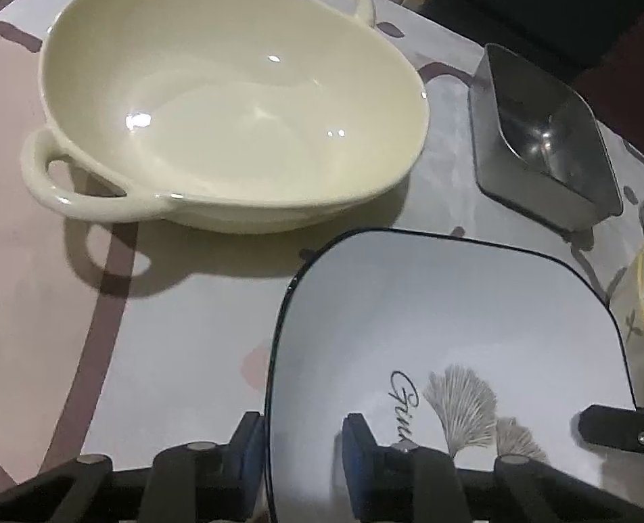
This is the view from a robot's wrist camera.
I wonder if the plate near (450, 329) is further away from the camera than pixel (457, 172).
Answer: no
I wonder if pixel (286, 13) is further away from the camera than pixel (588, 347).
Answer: yes
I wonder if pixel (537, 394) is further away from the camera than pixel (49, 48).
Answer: yes
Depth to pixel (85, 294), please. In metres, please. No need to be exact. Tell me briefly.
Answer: The depth is 0.18 m.
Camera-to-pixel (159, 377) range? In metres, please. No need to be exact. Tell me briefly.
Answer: Approximately 0.18 m.
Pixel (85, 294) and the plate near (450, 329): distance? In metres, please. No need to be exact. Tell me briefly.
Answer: The distance is about 0.15 m.
